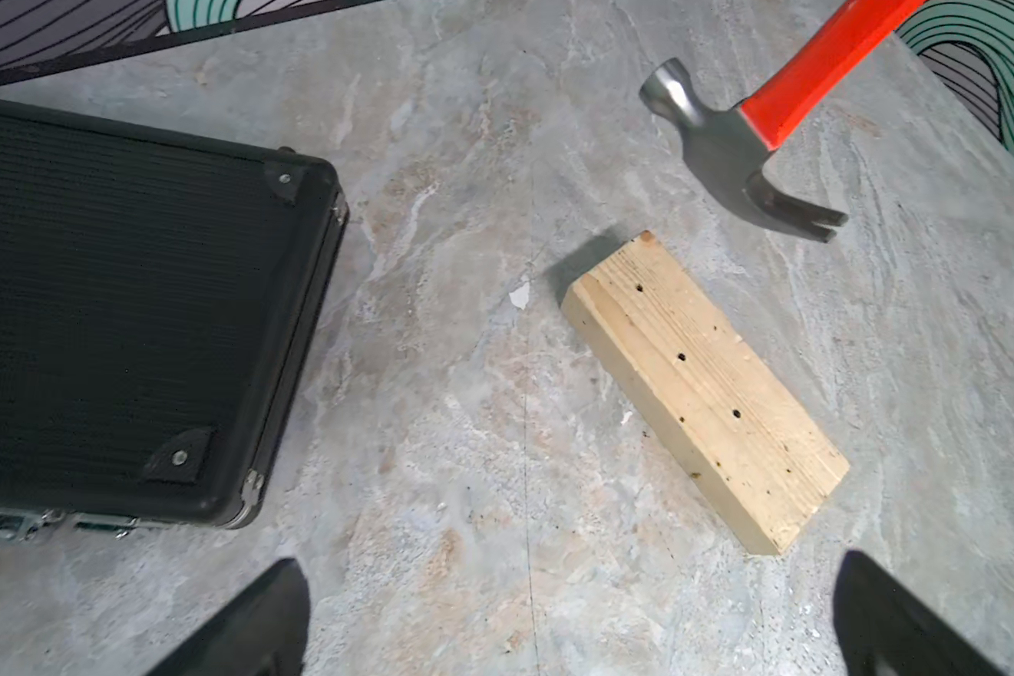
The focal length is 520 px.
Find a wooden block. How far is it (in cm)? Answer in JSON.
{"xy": [709, 391], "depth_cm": 33.8}
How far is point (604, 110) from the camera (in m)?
0.48
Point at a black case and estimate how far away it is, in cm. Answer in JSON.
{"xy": [67, 319], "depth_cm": 27.6}
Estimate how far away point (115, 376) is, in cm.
26.9
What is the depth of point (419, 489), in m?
0.32
